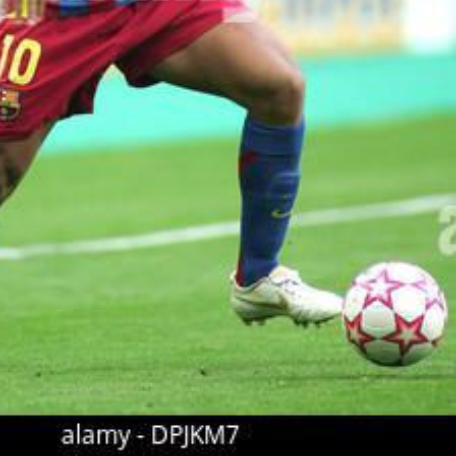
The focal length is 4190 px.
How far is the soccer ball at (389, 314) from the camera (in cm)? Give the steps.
Edges: (342, 314), (448, 314)
Actual size ≈ 30.2 cm
Apparent size = 448 - 342 = 106 px
Distance = focal length * actual size / apparent size = 4190 * 30.2 / 106 = 1193.8 cm
